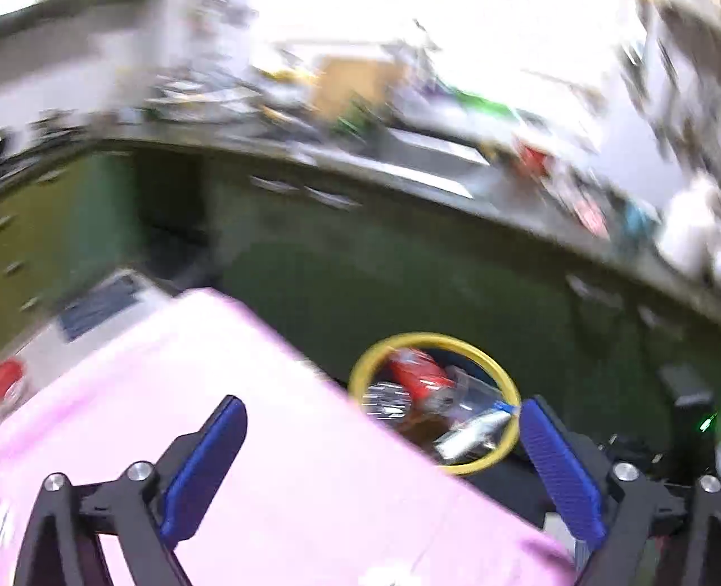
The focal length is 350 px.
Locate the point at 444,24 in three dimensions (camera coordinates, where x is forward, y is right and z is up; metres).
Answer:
(0.944, 0.281, 0.971)

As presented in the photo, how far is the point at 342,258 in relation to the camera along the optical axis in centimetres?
89.9

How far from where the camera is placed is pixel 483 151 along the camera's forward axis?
1.05 meters

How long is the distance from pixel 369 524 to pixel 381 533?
0.57 inches

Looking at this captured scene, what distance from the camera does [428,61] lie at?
1026 mm

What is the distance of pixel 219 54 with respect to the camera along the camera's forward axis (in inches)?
53.34

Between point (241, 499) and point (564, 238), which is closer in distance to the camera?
point (241, 499)

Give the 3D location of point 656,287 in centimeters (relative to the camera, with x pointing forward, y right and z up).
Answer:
(51.7, 60.0, 1.8)

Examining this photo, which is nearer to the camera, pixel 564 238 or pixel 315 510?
pixel 315 510

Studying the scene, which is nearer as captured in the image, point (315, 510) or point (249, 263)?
point (315, 510)

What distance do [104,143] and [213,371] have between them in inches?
64.42

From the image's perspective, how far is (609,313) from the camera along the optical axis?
23.55 inches

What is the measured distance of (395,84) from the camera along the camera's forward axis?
1.05 m

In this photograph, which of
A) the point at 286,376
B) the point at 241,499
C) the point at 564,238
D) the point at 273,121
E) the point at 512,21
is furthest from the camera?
the point at 273,121

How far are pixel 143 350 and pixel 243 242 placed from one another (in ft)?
2.42

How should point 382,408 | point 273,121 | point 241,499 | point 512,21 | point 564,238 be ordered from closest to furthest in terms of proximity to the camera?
point 241,499 < point 382,408 < point 564,238 < point 512,21 < point 273,121

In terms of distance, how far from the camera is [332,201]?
0.81 metres

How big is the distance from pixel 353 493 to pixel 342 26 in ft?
5.03

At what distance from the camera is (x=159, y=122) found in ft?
4.45

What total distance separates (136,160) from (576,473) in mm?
1629

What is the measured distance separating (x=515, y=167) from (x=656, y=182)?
532 millimetres

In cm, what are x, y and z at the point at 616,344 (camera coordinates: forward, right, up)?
(62.0, 57.6, -11.1)

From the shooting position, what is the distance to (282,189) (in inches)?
34.28
